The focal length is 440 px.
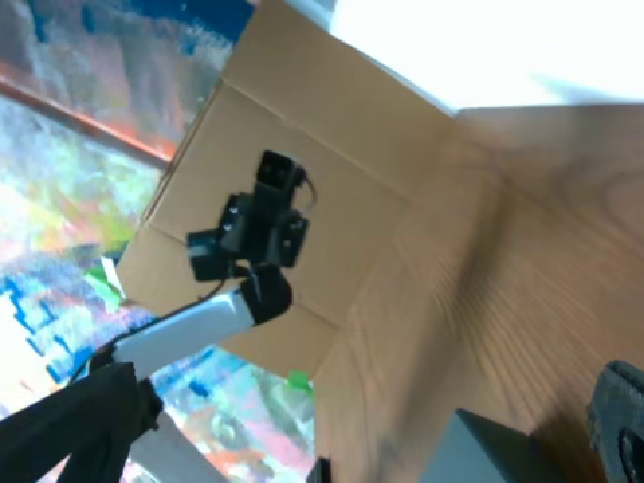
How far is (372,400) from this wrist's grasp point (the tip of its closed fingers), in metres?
0.742

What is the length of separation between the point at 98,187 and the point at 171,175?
0.605 feet

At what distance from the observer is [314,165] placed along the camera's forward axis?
105.3 centimetres

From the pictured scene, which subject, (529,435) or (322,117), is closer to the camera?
(529,435)

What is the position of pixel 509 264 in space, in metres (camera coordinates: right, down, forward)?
(0.247, 0.031, 0.561)

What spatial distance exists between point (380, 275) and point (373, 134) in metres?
0.339

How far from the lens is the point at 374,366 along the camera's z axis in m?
0.842

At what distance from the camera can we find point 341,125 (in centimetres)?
102.7

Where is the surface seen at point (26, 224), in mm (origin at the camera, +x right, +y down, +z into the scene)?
(-727, -41, 1101)

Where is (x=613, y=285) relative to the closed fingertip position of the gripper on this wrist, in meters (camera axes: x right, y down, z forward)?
(0.265, 0.006, 0.292)

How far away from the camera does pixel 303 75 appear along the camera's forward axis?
0.992 m

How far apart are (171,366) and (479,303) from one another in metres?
0.933

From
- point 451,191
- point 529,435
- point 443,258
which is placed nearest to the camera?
point 529,435

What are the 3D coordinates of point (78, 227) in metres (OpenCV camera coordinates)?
(-0.603, -0.035, 1.105)

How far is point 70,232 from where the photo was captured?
3.636 feet

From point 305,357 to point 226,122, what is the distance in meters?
0.648

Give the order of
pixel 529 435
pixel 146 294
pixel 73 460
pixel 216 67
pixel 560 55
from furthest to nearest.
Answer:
pixel 146 294 > pixel 216 67 > pixel 560 55 > pixel 529 435 > pixel 73 460

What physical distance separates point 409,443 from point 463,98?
0.695 meters

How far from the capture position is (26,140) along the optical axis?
1043 millimetres

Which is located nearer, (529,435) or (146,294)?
(529,435)

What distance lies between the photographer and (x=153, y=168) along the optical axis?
1067 millimetres

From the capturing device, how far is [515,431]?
39.8 centimetres

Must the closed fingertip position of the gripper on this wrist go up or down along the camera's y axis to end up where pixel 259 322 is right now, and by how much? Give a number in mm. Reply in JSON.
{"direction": "down", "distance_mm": 74}

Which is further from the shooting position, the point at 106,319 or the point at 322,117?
the point at 106,319

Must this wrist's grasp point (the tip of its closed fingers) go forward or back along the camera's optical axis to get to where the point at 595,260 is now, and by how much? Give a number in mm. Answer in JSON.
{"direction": "forward", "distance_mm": 326}

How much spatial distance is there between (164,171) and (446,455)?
0.918m

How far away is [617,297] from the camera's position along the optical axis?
1.235 feet
